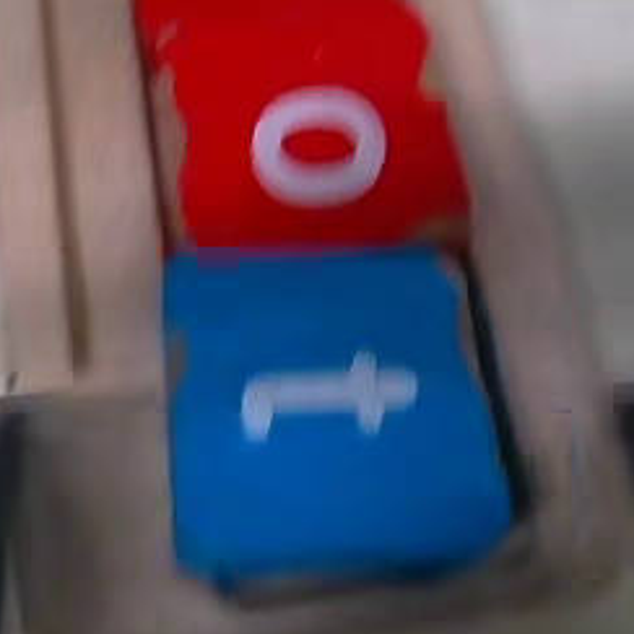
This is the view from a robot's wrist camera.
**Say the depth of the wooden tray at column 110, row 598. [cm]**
Its depth is about 9.7 cm.

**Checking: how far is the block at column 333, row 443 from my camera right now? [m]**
I'd say 0.094 m.

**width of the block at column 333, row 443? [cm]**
Around 3.0 cm across.

